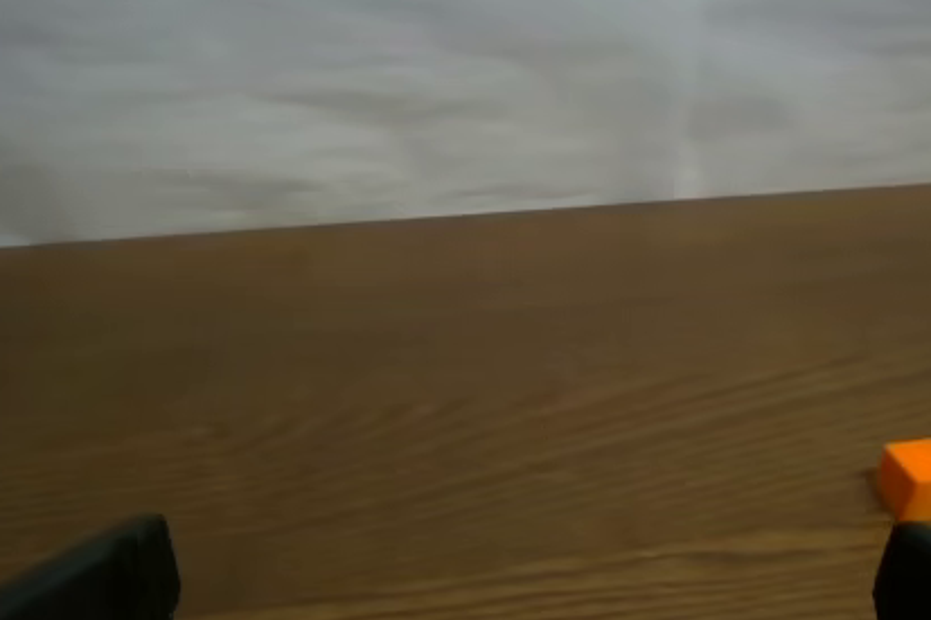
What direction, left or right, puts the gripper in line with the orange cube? right
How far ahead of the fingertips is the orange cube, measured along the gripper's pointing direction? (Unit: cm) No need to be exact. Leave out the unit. 19
